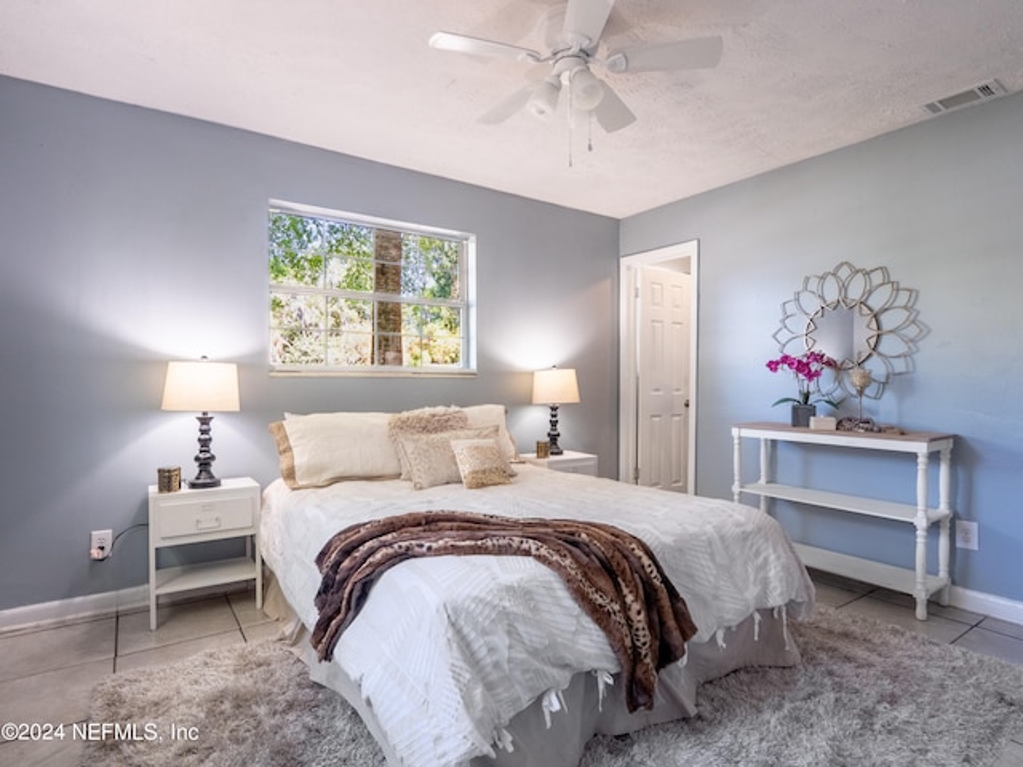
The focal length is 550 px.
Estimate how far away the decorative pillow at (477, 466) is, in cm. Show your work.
Endpoints: (456, 464), (509, 464)
True size ≈ 27.5 cm
Size in the image = 509 - 456 = 53 px
Distance from the camera = focal length × true size / size in the image = 550 × 27.5 / 53 = 285.4 cm
